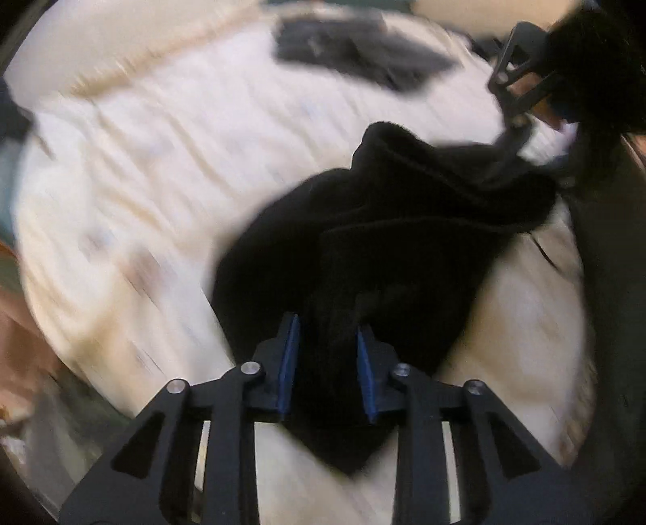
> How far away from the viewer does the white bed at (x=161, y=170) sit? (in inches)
11 inches
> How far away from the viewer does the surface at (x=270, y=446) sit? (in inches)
6 inches
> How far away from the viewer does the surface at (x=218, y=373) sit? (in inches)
7 inches
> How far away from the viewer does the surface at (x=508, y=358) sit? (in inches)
7 inches
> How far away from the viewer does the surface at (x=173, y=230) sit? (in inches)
9 inches
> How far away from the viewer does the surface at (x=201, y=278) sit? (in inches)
8 inches
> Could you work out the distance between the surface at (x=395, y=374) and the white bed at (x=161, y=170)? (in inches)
14 inches
